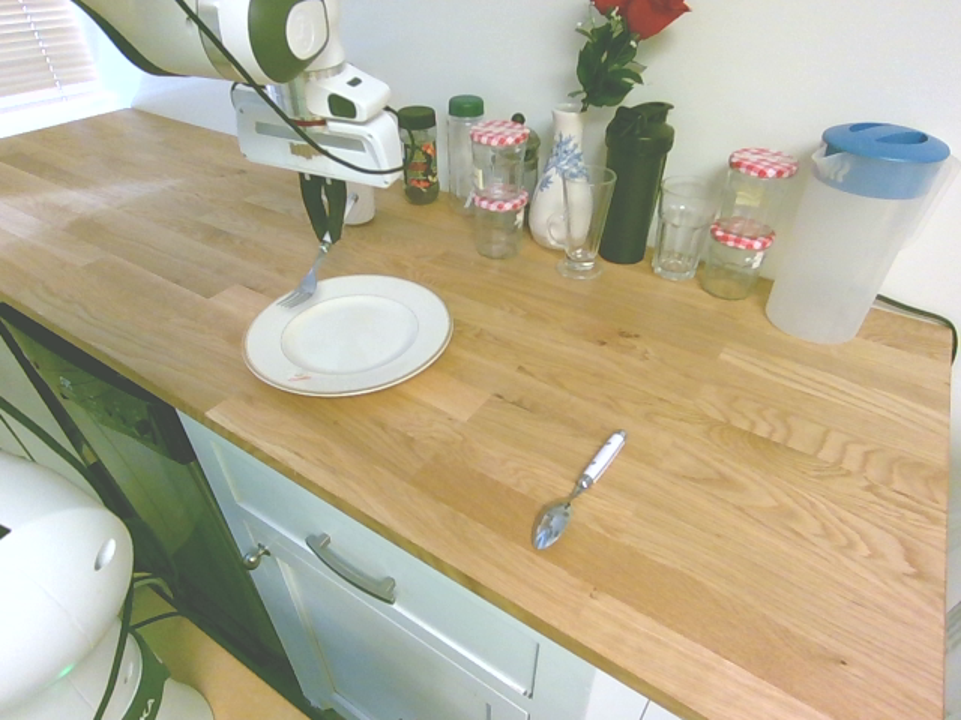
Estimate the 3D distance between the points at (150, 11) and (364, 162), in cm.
23.2
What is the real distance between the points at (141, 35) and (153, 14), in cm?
2.3
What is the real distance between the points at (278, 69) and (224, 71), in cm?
5.0
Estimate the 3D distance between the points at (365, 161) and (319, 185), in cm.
9.0
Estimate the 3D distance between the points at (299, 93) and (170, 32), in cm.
13.2
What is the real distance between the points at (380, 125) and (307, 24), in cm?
13.1
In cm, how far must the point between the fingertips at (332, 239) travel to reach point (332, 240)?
1.4
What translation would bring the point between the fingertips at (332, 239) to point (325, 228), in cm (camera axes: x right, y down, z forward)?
-0.5, -1.0, -1.7
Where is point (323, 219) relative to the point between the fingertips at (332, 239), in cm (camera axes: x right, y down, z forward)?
-0.5, -1.9, -2.6
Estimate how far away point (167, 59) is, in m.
0.525
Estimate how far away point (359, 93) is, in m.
0.616
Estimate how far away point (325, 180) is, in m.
0.706
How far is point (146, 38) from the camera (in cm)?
51.0
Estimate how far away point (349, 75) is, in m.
0.632
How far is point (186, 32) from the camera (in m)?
0.499
